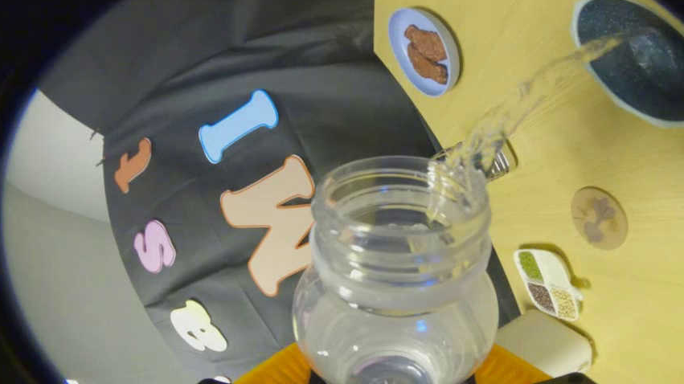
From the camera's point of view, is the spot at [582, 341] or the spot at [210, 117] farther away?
The spot at [210, 117]
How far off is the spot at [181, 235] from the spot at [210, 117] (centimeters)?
Around 45.9 cm
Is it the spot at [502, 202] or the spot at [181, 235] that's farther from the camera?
The spot at [181, 235]
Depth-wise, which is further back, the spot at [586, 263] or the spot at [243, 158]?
The spot at [243, 158]
